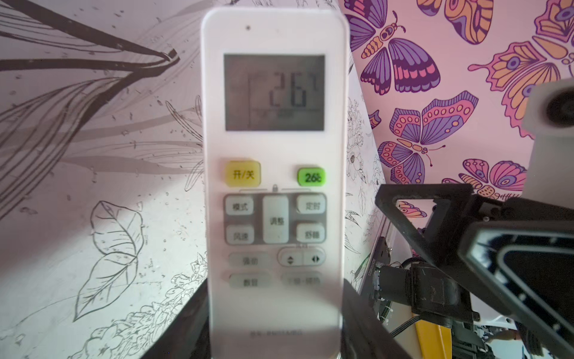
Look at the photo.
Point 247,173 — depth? 7.4 cm
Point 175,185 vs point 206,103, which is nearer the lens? point 206,103
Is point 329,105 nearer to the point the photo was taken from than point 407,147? yes
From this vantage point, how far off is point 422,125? 53.0 cm
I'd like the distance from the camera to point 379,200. 15.6 cm
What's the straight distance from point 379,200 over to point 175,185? 16.5 cm
